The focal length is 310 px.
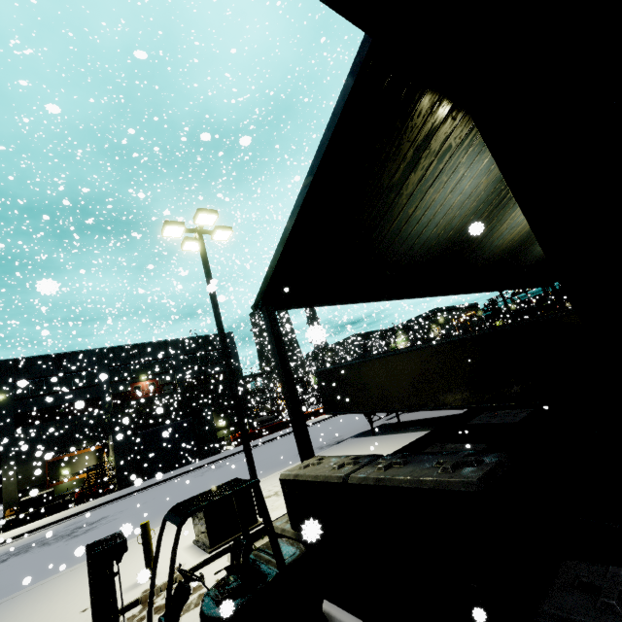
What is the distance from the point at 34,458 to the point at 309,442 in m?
36.9

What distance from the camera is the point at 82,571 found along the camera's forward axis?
9.15 m

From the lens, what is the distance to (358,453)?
1341 cm

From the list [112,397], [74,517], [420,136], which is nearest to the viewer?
[420,136]

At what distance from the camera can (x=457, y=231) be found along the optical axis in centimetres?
983

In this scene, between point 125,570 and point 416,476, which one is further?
point 125,570

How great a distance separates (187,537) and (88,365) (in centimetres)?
3352

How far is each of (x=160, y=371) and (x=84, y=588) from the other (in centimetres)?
3387

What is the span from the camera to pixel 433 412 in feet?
58.0

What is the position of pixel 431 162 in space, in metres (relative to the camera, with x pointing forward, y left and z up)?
(6.95, -2.71, 3.31)

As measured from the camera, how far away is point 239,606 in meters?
3.59

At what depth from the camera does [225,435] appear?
4066 centimetres

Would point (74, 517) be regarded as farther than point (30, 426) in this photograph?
No

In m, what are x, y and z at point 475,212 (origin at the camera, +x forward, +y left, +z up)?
(9.50, -5.03, 3.01)

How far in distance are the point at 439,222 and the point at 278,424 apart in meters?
32.7

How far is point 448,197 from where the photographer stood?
824cm

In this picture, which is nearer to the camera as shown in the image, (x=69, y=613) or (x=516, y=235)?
(x=69, y=613)

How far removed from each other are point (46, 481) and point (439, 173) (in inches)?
1624

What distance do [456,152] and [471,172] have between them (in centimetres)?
117

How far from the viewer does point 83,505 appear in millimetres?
23719

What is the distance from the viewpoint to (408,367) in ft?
46.5

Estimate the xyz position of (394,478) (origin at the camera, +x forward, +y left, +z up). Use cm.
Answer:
(373, -100, -201)

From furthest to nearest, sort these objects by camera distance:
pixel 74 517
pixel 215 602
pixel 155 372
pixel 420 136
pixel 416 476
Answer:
pixel 155 372 → pixel 74 517 → pixel 420 136 → pixel 215 602 → pixel 416 476
